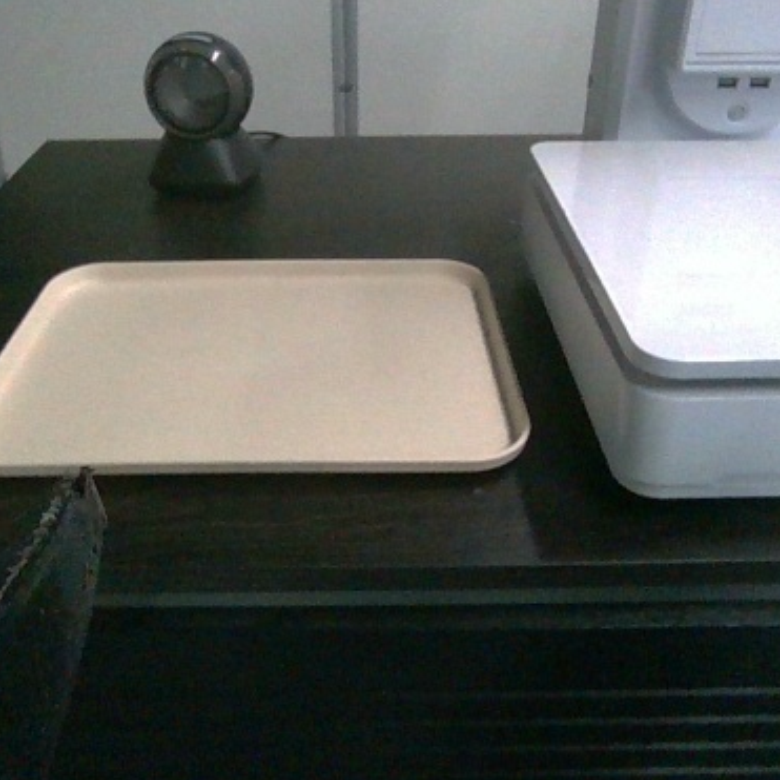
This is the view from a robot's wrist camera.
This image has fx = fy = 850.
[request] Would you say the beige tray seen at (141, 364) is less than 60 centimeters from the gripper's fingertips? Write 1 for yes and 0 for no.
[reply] 1
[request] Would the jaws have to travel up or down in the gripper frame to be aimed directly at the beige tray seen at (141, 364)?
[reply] down
